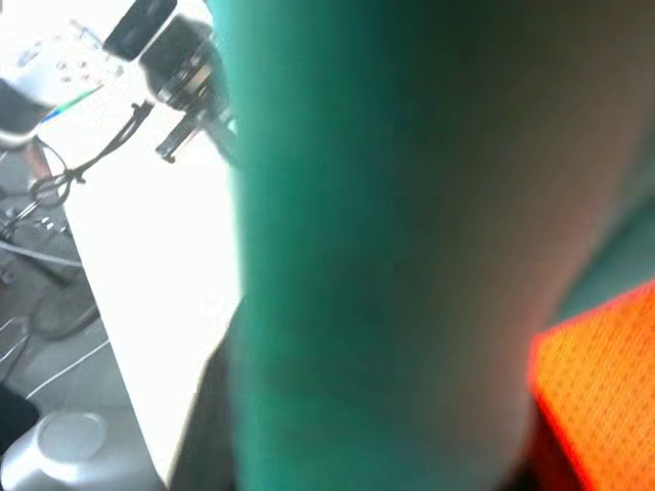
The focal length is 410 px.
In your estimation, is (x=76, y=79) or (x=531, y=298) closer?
(x=531, y=298)

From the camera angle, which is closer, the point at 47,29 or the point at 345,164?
the point at 345,164

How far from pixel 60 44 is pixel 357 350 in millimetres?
294

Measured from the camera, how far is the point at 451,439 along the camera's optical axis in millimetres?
74

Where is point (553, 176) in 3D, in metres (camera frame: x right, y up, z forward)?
(0.038, 0.011, 0.065)

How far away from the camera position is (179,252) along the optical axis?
348mm

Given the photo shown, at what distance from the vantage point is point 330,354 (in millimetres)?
70

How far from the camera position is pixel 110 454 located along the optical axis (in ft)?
1.181

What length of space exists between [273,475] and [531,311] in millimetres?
58

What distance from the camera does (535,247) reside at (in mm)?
70

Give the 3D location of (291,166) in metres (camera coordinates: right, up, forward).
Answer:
(-0.005, 0.012, 0.062)

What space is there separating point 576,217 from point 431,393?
0.041 meters

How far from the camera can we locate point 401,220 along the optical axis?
6.5 cm

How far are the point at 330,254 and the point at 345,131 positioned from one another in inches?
0.75

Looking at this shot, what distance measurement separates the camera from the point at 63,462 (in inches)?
12.78

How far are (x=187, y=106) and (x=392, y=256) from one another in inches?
7.71

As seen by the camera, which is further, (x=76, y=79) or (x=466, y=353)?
(x=76, y=79)

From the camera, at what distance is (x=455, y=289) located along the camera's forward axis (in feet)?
0.229

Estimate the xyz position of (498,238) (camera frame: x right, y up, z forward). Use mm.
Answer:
(30, 1, 67)

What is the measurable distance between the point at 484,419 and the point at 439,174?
0.047 m

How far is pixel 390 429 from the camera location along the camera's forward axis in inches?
2.86
